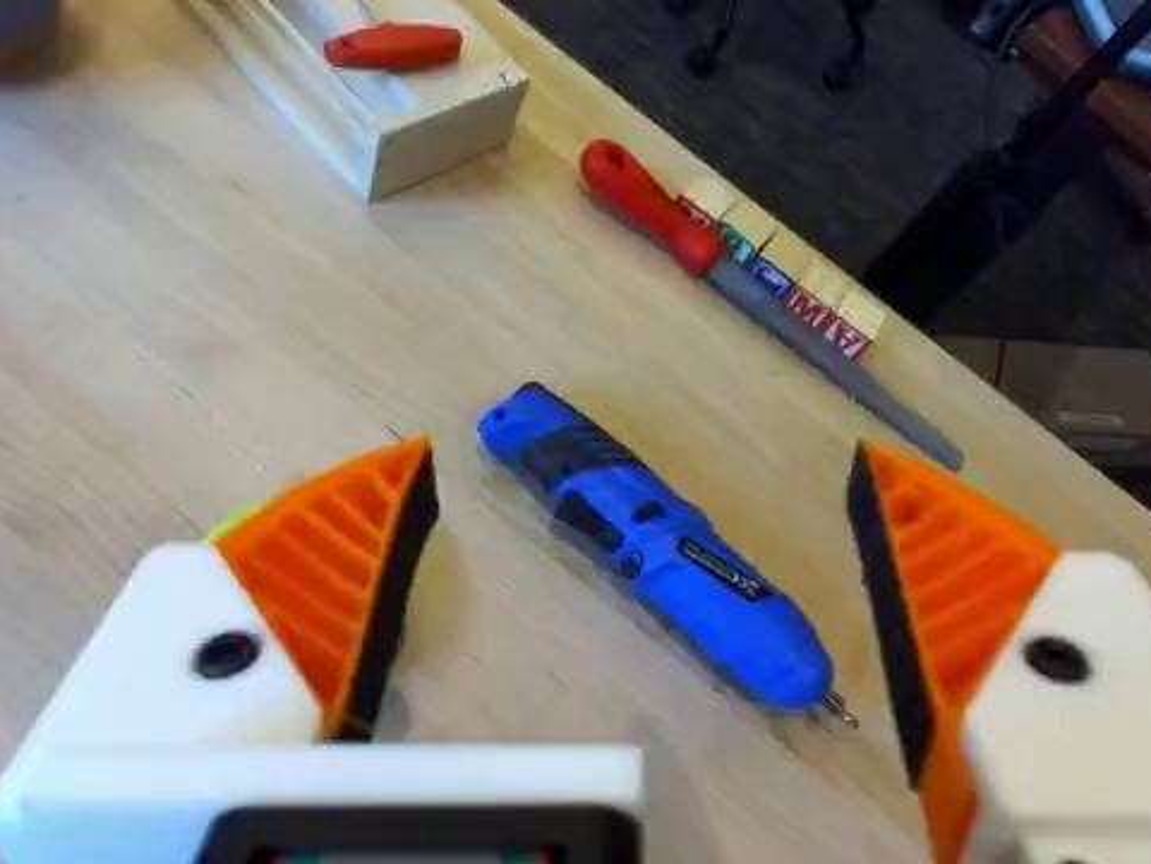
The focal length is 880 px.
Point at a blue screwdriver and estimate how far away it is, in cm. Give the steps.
Pixel: (636, 526)
Edges: (502, 402), (853, 725)
Size in the image = sqrt((853 - 502)^2 + (725 - 402)^2) = 477 px
True size: about 23.6 cm
Depth = focal length * true size / size in the image = 880 * 23.6 / 477 = 43.5 cm
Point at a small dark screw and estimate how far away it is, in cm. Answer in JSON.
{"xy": [231, 651], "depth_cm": 12.0}
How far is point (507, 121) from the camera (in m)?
0.535
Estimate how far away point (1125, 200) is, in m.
2.681
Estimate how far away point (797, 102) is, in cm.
240.2
